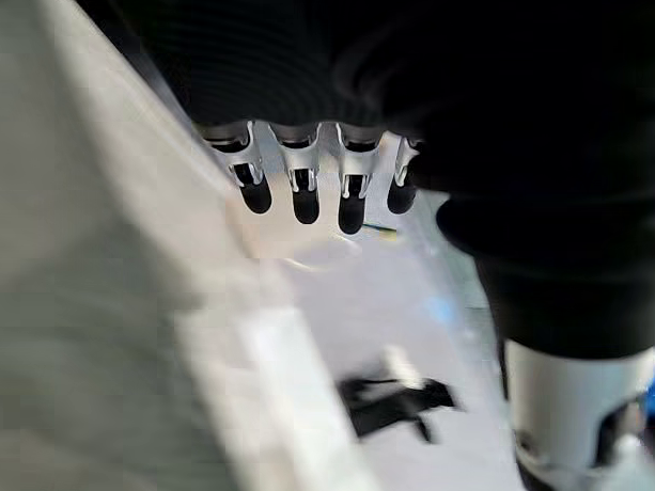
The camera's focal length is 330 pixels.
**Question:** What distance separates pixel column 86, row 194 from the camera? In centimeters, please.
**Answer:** About 18.3 cm.

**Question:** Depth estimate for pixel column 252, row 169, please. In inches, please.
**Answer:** About 5.9 in.

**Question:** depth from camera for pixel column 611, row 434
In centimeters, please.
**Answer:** About 9.3 cm.

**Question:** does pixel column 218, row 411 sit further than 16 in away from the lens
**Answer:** Nope.

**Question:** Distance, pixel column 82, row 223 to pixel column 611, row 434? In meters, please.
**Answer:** About 0.240 m.

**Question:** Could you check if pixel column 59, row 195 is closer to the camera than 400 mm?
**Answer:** Yep.

